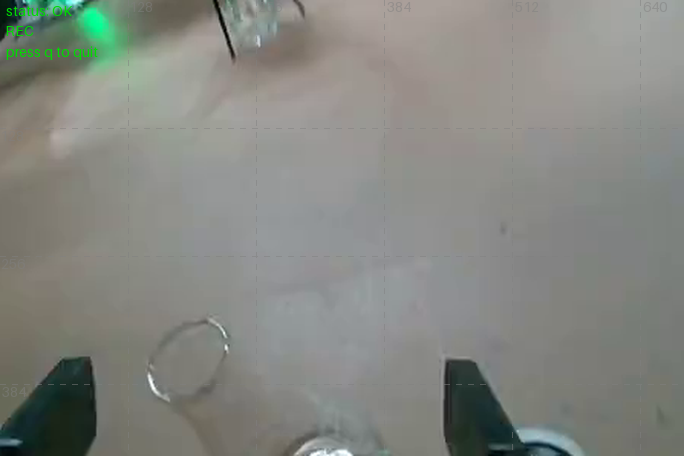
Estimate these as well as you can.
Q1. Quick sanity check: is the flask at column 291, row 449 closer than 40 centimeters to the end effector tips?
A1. Yes.

